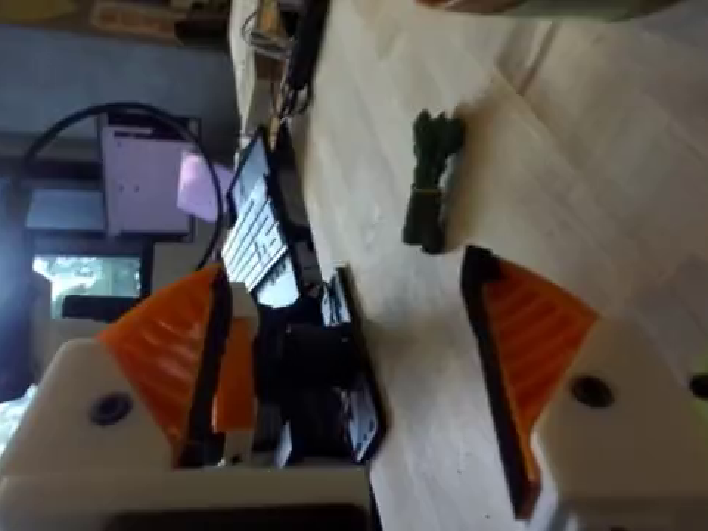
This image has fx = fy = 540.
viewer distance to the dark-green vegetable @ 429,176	40cm.
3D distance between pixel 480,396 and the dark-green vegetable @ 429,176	16cm.
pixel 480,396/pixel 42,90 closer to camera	Pixel 480,396.
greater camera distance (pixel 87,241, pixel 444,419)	Pixel 87,241.
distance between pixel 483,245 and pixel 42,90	403cm.
